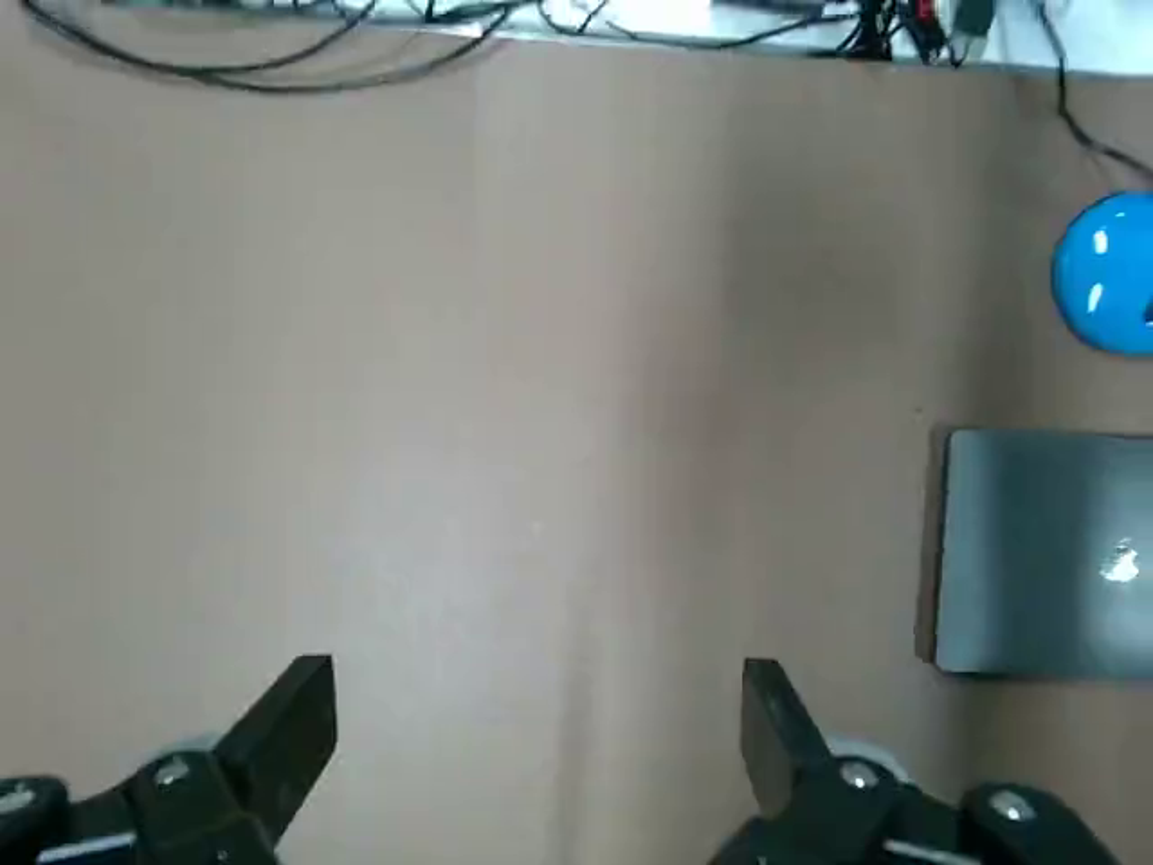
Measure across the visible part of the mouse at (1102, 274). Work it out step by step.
True span ≈ 12.8 cm
Opposite edges: (1102, 199), (1102, 348)
Apparent span = 348 − 199 = 149 px
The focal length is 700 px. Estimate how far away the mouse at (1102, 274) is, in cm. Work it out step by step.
Distance = focal length × true span ÷ apparent span = 700 × 12.8 ÷ 149 = 60.1 cm
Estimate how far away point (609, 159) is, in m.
0.598
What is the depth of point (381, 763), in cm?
60.9
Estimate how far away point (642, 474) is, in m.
0.607
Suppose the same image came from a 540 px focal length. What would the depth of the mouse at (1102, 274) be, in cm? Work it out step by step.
Distance = focal length × true span ÷ apparent span = 540 × 12.8 ÷ 149 = 46.4 cm
